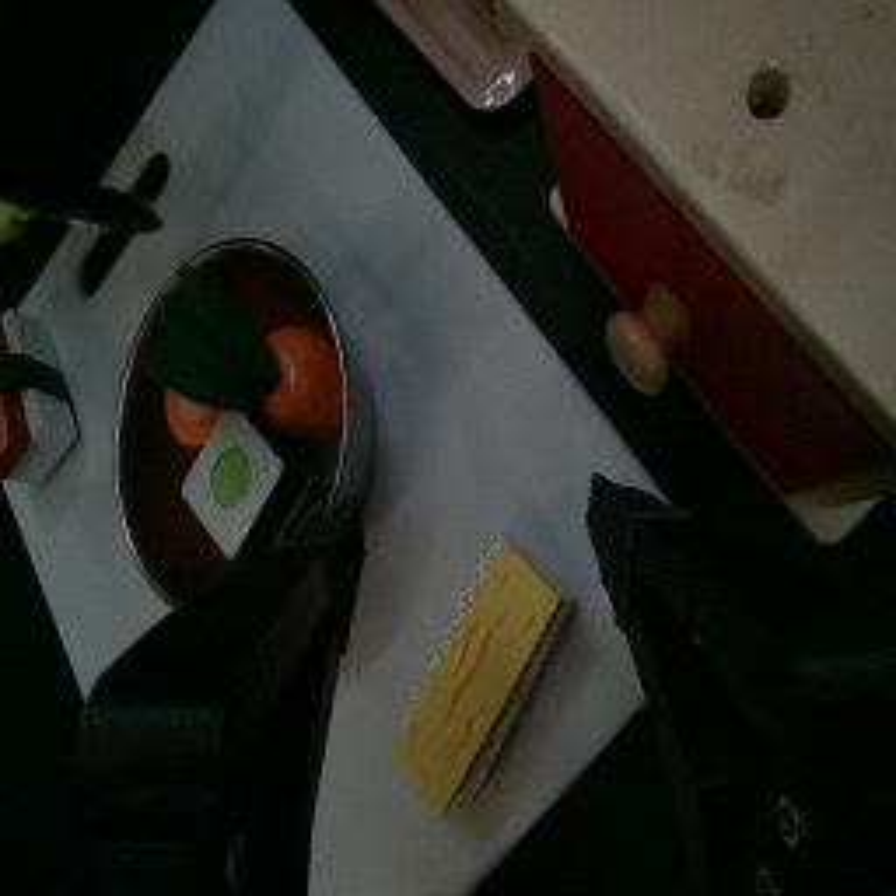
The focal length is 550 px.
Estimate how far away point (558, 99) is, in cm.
15.0
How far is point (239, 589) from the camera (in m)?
0.097
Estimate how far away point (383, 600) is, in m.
0.237
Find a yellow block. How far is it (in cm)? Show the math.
Pixel: (488, 663)
Edges: (434, 659), (522, 702)
Apparent span = √((522 - 434)² + (702 - 659)²) = 98 px
Real span ≈ 3.3 cm
Distance from the camera = focal length × real span / apparent span = 550 × 3.3 / 98 = 18.5 cm
